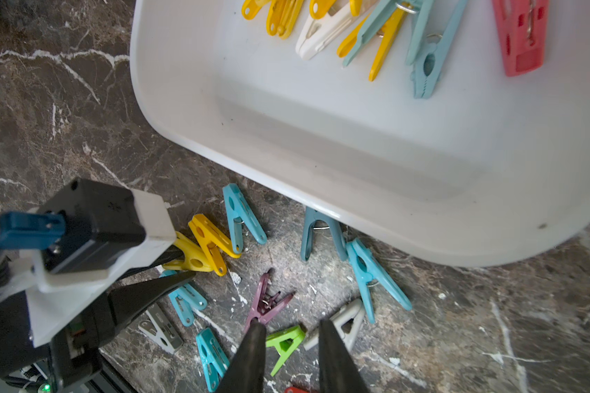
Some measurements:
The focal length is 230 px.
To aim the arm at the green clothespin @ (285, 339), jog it zero centimetres left and nine centimetres down.
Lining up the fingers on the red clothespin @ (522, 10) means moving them eleven centimetres right and eleven centimetres up.
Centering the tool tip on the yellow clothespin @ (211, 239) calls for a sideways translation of seven centimetres left.
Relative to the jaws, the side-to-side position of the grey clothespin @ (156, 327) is fourteen centimetres left.
